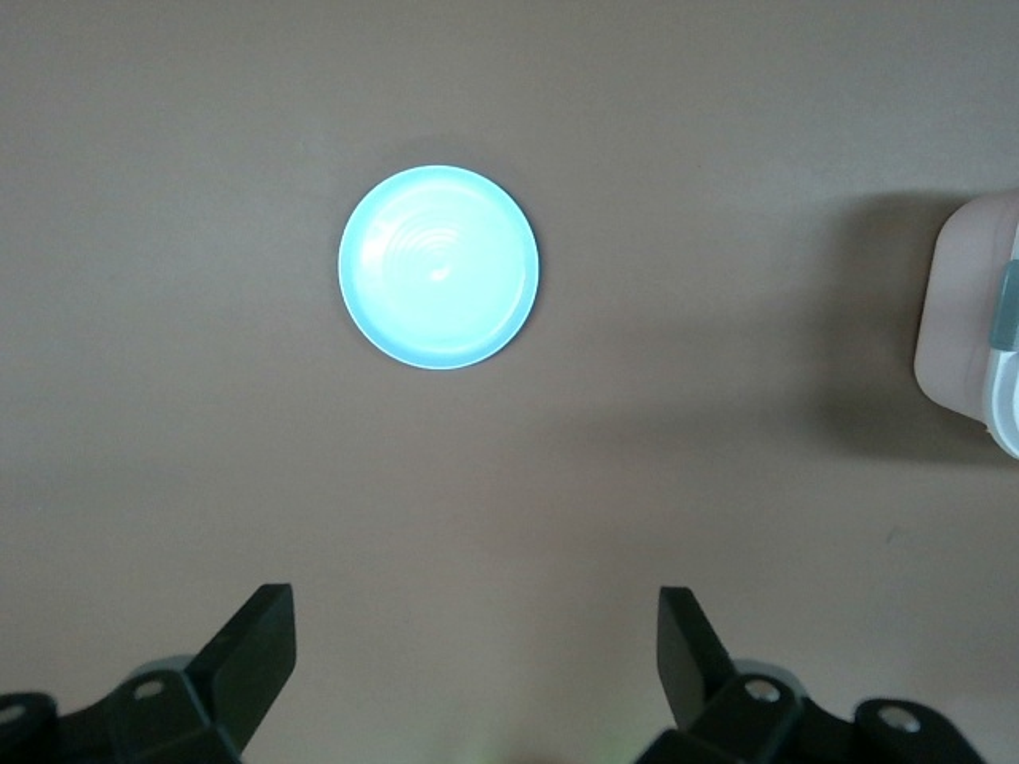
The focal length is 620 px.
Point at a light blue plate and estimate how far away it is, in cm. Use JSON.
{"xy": [437, 245], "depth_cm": 58.0}
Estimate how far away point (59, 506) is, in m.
0.64
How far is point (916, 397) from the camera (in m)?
0.60
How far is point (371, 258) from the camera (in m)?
0.58
